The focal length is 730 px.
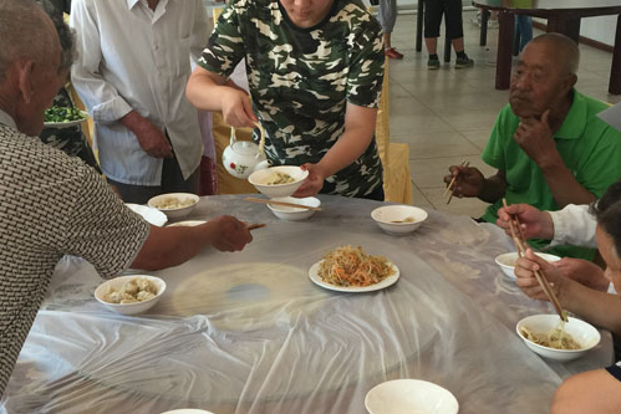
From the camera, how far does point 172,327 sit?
4.91 feet

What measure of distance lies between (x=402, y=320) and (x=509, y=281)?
358 mm

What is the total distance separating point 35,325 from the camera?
60.4 inches

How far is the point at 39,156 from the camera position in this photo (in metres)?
1.11

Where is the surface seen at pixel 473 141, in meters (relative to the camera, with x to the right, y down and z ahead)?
(1.24, -0.50, 5.70)

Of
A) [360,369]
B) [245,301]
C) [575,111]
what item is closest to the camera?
[360,369]

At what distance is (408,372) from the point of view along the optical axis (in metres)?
1.37

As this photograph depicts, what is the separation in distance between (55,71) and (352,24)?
1.09 meters

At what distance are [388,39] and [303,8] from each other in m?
7.93

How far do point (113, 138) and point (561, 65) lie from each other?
1.56 metres

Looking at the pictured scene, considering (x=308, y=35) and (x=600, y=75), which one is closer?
(x=308, y=35)

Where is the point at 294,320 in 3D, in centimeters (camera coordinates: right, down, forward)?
(-3, 24, 153)

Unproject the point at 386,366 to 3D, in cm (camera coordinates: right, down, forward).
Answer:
(14, 30, 138)

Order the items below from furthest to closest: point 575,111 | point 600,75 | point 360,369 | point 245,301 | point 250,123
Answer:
1. point 600,75
2. point 575,111
3. point 250,123
4. point 245,301
5. point 360,369

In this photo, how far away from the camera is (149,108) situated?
2677 millimetres

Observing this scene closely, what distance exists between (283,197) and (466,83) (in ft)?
19.4

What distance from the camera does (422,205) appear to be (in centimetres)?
440

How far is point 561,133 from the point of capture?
7.96 feet

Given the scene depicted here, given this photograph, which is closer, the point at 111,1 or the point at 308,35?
the point at 308,35

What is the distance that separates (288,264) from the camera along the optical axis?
1817 millimetres

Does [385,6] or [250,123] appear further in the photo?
[385,6]

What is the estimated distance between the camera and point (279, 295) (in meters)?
1.65

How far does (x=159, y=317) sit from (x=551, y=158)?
137cm
